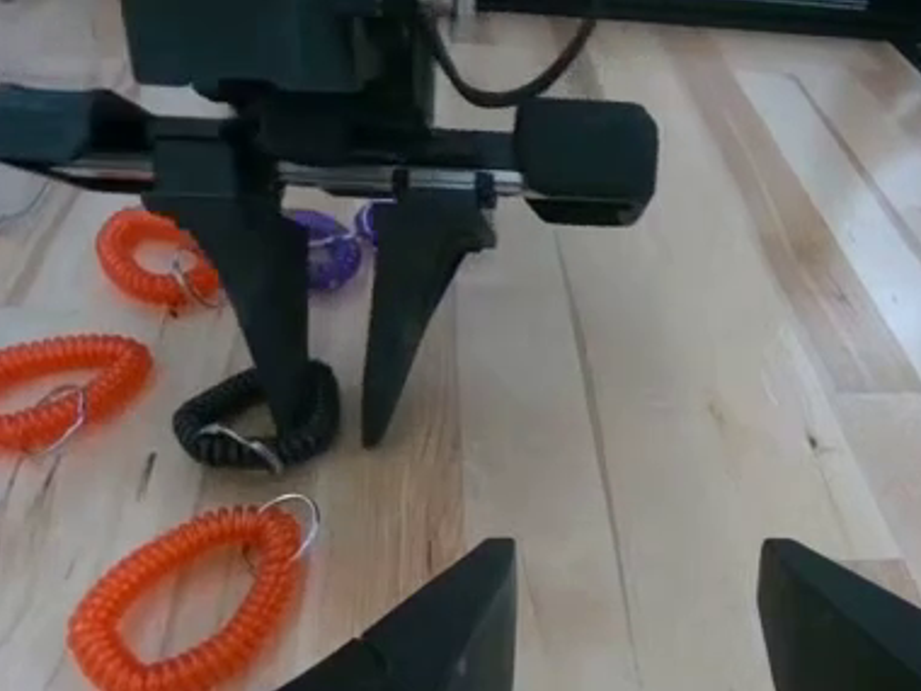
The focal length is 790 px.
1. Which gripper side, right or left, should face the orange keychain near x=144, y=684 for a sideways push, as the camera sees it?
Left
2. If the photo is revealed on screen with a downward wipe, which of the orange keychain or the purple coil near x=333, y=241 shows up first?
The purple coil
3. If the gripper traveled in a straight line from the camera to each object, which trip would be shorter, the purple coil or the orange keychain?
The orange keychain
